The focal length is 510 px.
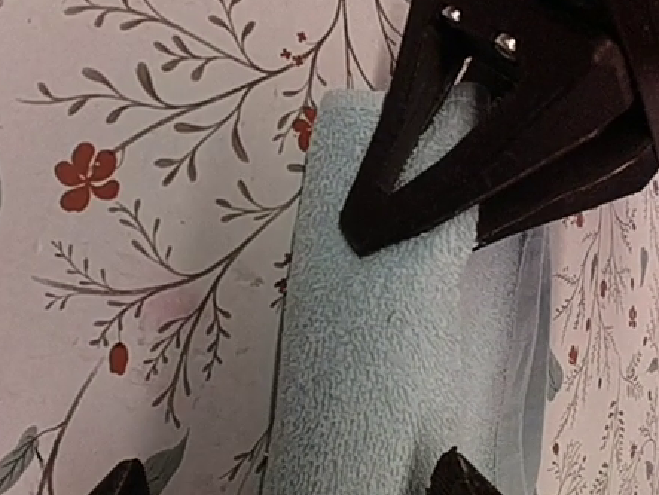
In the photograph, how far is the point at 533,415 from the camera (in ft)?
0.699

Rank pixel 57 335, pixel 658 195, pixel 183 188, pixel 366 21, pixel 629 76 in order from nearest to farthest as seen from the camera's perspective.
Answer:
pixel 629 76, pixel 57 335, pixel 183 188, pixel 366 21, pixel 658 195

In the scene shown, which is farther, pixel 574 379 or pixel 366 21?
pixel 574 379

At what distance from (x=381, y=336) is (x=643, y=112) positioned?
83 millimetres

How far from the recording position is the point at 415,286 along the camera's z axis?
0.404 ft

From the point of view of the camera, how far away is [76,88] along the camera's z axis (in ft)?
0.388

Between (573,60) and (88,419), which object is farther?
(88,419)

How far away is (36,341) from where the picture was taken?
0.360 feet

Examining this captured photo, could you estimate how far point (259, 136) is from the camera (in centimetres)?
15.1

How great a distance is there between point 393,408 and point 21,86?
123mm

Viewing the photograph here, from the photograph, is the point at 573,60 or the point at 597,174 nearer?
the point at 573,60

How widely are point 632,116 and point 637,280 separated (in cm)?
27.4

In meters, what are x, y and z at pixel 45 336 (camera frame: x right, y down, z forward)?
(-0.070, 0.023, 0.111)

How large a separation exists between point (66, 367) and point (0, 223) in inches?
1.57

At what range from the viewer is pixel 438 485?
3.79 inches

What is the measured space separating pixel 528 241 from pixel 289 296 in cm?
11.7

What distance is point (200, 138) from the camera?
13.9cm

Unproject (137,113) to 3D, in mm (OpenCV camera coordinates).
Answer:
(-52, -37, 128)

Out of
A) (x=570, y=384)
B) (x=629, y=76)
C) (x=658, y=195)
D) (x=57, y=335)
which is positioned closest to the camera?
(x=629, y=76)

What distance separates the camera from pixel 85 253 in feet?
0.389

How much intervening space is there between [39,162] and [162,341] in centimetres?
5.7

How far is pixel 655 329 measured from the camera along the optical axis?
1.155ft

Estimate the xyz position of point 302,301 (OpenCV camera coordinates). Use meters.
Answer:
(-0.007, 0.015, 0.137)
